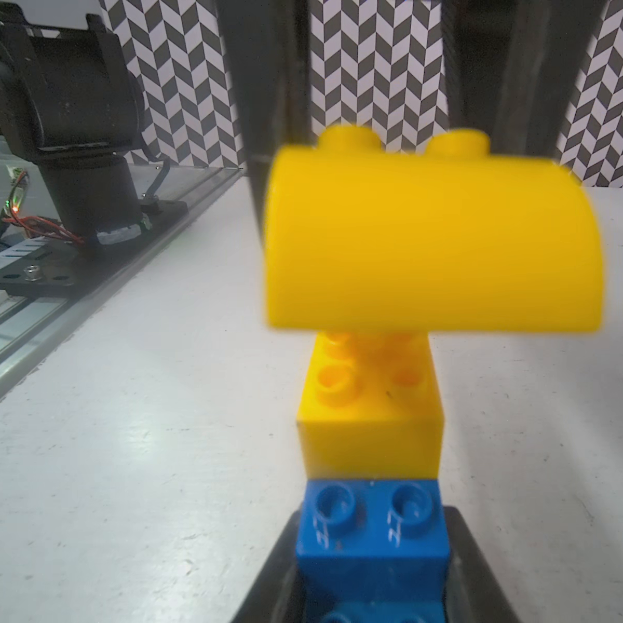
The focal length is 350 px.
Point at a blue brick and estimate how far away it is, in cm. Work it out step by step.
Position in the image: (374, 550)
Endpoints: (297, 541), (448, 541)
Apparent span = 448 - 297 = 151 px
Real span ≈ 3.0 cm
Distance = focal length * real span / apparent span = 350 * 3.0 / 151 = 7.0 cm
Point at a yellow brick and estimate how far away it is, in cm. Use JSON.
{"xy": [370, 420], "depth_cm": 6.7}
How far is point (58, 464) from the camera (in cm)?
14.1
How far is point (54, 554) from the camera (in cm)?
11.5
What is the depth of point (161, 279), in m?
0.265
